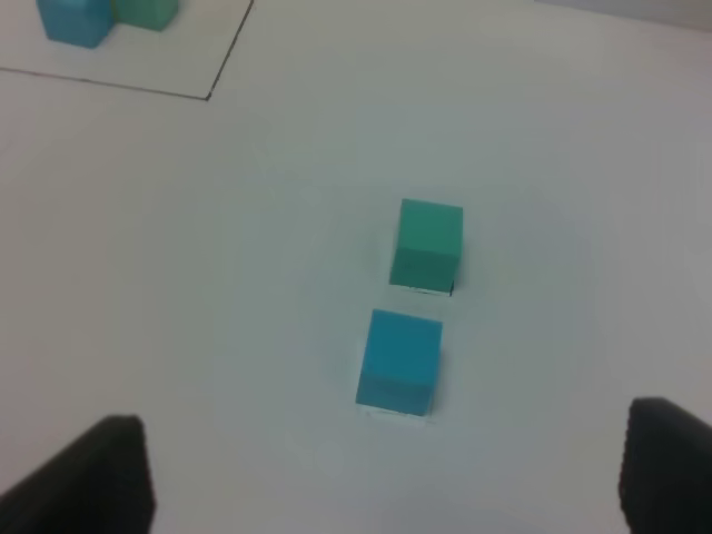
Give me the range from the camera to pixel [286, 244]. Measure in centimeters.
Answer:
Looks like 45.3cm.
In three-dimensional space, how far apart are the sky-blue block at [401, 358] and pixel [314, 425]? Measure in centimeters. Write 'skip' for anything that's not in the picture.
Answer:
About 6.2cm apart.
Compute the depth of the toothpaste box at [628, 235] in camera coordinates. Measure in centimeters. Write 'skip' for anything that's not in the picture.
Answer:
skip
